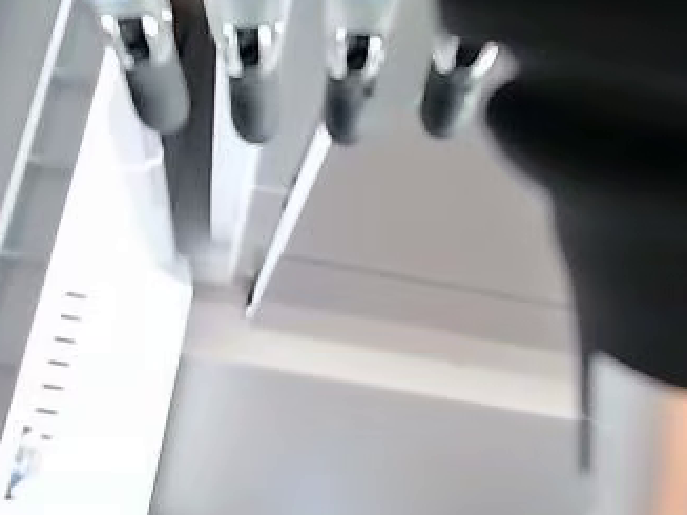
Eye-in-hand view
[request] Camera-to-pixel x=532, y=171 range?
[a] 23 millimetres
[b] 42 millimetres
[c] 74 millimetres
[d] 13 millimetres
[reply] c
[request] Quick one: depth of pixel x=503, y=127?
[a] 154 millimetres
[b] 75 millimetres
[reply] b
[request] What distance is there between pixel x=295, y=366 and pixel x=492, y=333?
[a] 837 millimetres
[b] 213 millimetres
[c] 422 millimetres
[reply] b
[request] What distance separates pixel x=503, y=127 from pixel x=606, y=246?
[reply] 17 millimetres
